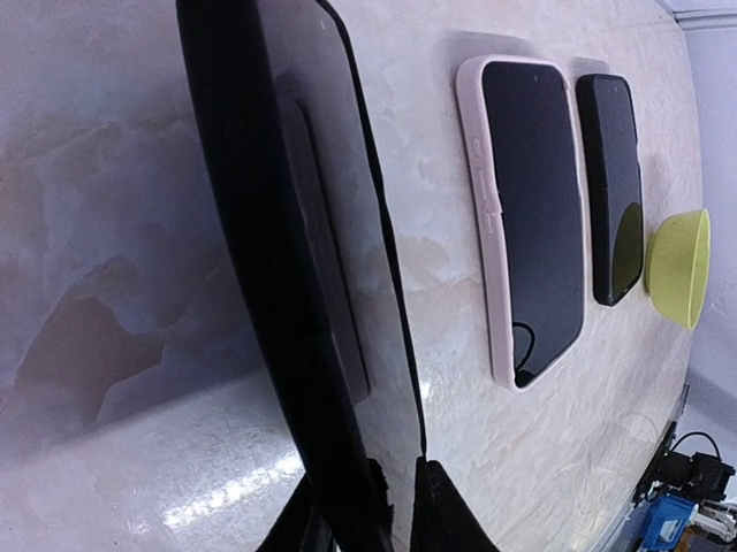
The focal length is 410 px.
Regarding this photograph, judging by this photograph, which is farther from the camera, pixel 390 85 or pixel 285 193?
pixel 390 85

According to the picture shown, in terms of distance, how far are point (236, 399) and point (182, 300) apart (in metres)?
0.034

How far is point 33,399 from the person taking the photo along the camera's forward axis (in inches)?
2.99

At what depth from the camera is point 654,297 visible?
0.988 ft

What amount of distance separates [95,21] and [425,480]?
0.136 metres

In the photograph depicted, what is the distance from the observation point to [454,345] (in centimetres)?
16.2

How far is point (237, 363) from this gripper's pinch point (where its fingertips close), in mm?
49

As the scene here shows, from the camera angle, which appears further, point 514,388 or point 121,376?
point 514,388

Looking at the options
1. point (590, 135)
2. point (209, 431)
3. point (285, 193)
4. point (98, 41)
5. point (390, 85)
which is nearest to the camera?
point (285, 193)

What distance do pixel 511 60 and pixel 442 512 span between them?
16.0cm

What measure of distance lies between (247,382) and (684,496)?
2.587 feet

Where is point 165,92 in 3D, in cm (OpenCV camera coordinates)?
(-5.2, -4.7, 8.7)

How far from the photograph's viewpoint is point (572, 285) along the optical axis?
19.3cm

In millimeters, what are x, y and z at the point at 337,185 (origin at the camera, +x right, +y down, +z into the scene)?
(-9, -25, 109)

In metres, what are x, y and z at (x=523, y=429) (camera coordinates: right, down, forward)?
(0.088, 0.088, 0.211)

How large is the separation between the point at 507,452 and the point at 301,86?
207 mm

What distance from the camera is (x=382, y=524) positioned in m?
0.071

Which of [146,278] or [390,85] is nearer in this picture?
[146,278]

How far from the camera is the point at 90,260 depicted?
0.272ft

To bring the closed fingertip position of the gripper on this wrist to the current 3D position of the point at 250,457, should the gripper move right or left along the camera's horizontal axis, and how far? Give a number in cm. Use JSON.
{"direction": "left", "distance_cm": 3.9}

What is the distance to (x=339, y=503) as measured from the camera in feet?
0.210

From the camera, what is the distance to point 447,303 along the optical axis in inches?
6.15

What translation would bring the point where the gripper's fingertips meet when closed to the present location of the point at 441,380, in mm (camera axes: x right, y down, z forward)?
(28, -9, 67)

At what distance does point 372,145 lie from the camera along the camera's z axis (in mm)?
127

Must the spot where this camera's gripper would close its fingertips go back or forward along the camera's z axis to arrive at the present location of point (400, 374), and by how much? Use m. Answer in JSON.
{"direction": "forward", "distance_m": 0.044}

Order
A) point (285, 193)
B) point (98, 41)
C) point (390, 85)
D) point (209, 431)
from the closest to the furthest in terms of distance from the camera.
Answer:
point (285, 193) → point (98, 41) → point (209, 431) → point (390, 85)

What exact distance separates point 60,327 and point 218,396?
48 mm
